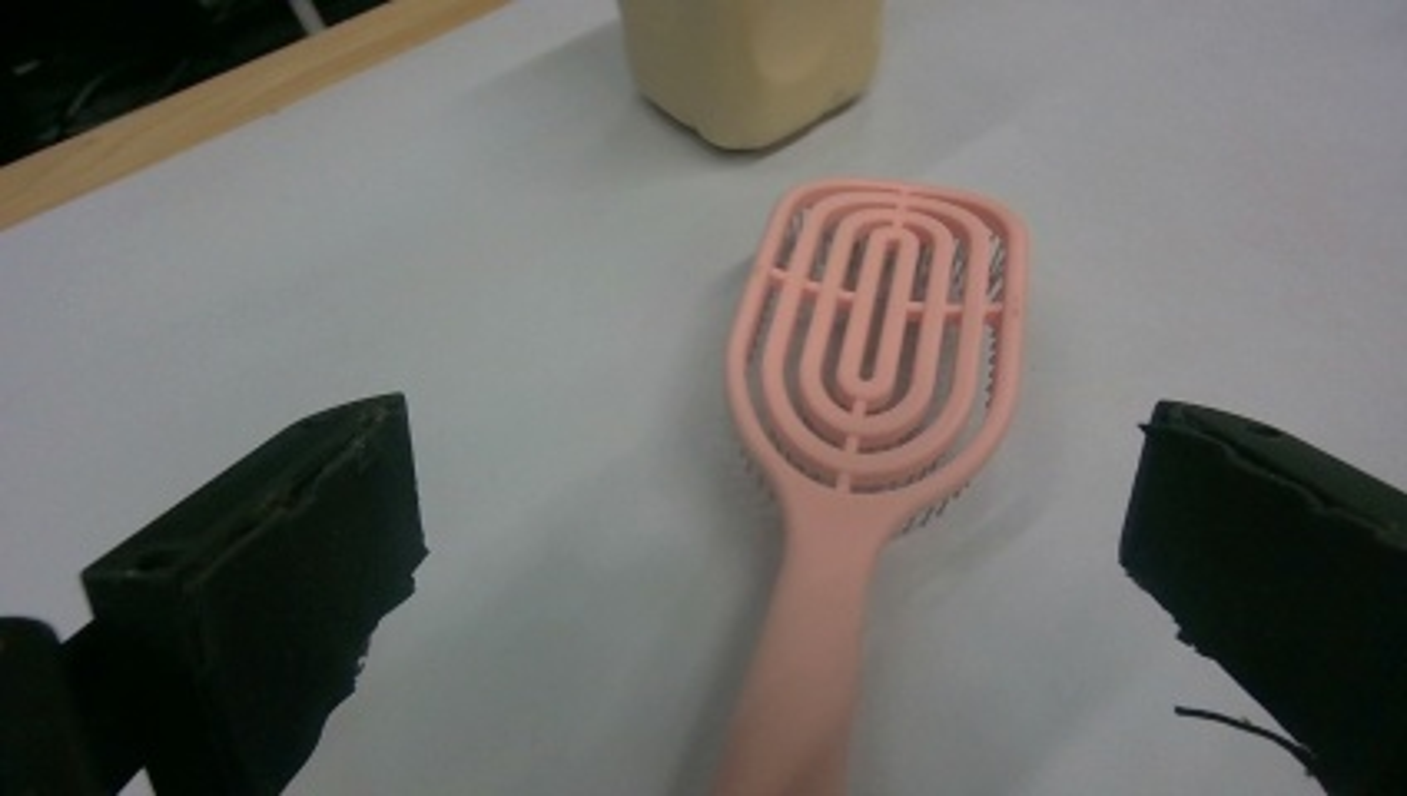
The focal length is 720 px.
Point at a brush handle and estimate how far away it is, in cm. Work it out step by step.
Location: (788, 734)
Endpoints: (754, 657), (856, 672)
Size in pixels = sqrt((856 - 754)^2 + (672 - 657)^2) = 103 px
True size: about 2.1 cm
Depth = focal length * true size / size in pixels = 720 * 2.1 / 103 = 14.7 cm
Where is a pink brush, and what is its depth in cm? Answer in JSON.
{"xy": [877, 330], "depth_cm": 19.7}
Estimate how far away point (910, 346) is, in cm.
19.4
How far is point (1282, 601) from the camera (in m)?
0.070
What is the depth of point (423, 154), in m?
0.303
